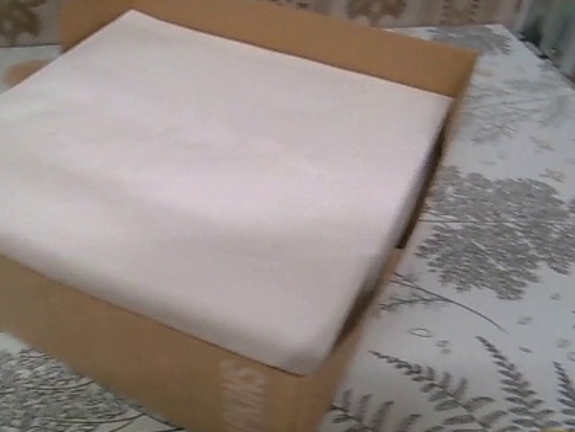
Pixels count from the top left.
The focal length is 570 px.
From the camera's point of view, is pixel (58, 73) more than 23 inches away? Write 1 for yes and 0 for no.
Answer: 0
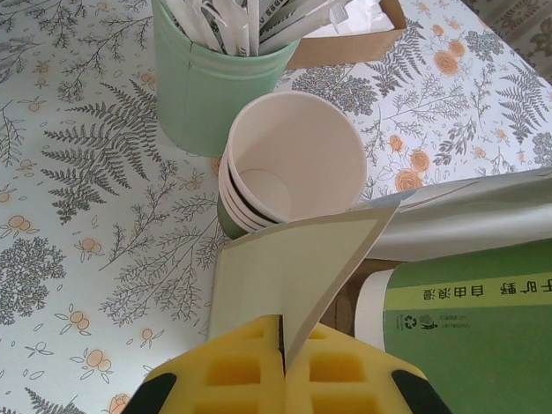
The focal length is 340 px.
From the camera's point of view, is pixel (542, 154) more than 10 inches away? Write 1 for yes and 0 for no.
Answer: 1
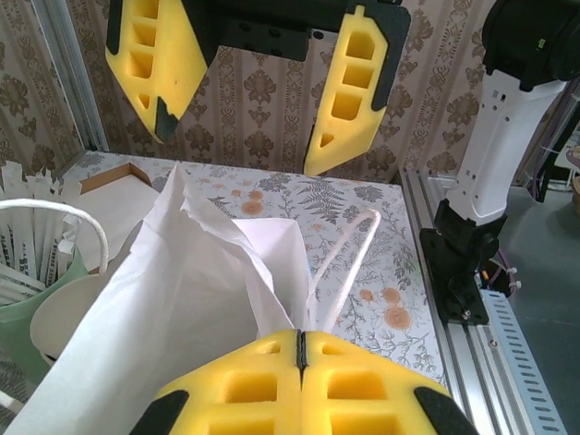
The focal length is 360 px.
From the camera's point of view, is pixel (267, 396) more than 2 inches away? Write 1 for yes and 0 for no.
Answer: 1
